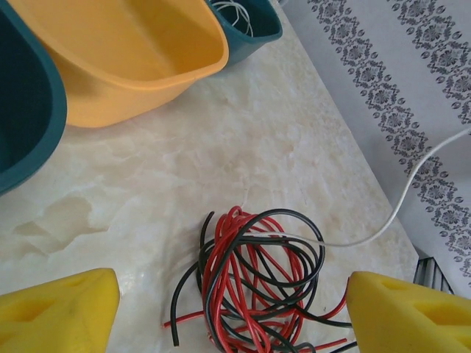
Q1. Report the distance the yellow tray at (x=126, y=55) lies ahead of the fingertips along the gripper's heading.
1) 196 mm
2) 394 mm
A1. 1

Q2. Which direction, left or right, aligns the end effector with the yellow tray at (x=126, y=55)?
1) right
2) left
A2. 2

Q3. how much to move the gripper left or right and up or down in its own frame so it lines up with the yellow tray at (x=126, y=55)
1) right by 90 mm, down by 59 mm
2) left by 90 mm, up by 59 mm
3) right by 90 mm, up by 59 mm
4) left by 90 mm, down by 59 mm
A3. 2

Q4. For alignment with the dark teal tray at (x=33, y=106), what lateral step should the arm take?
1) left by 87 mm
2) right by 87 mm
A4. 1

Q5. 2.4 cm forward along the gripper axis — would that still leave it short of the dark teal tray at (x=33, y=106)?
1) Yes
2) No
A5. 1

